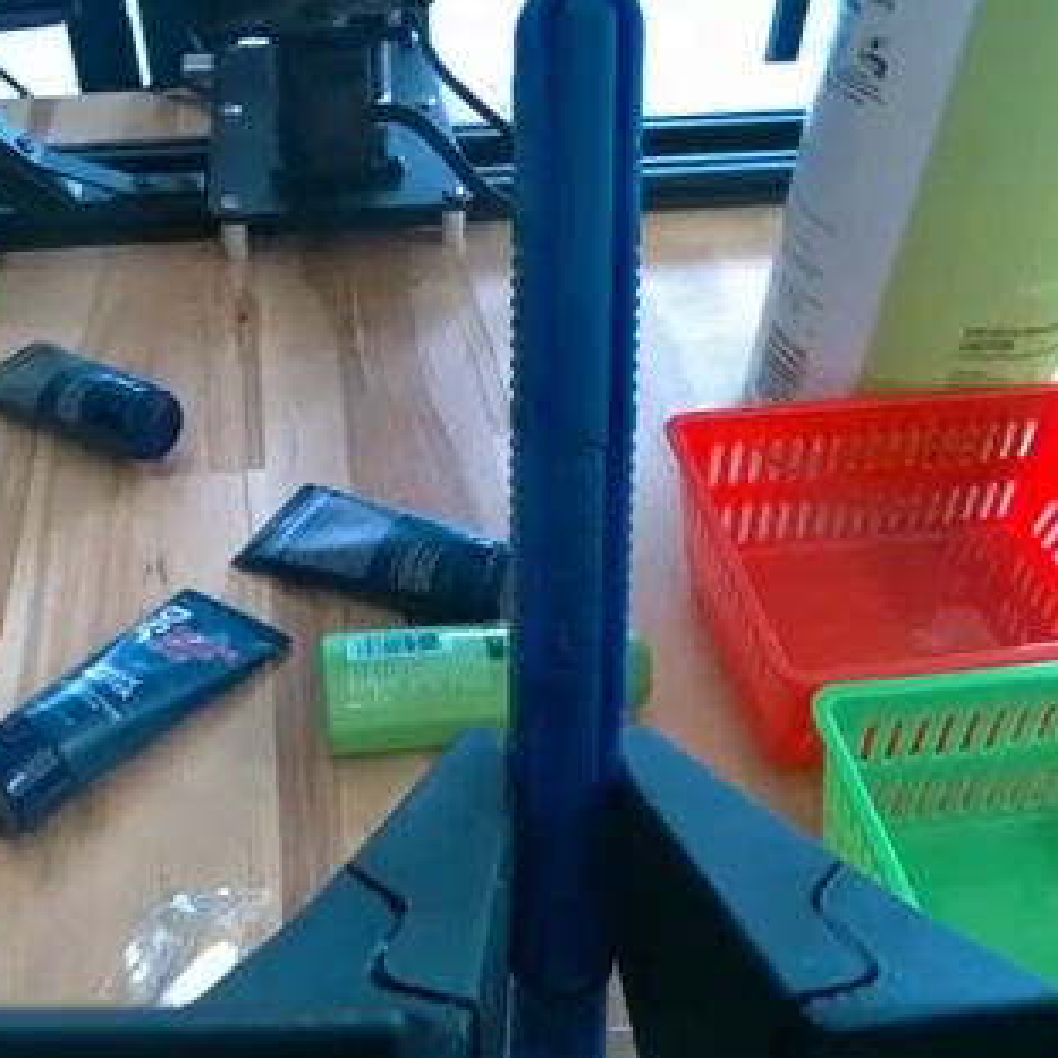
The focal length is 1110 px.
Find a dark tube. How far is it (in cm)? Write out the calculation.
Position in the image: (195, 648)
Endpoints: (85, 664), (145, 747)
Apparent span = sqrt((145 - 85)^2 + (747 - 664)^2) = 102 px
True span ≈ 3.0 cm
Distance from the camera = focal length * true span / apparent span = 1110 * 3.0 / 102 = 32.6 cm
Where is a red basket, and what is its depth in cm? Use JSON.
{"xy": [961, 529], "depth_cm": 39.1}
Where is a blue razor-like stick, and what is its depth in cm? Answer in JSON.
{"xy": [573, 290], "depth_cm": 8.2}
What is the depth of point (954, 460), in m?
0.376
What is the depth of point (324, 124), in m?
0.511
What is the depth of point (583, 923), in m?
0.092
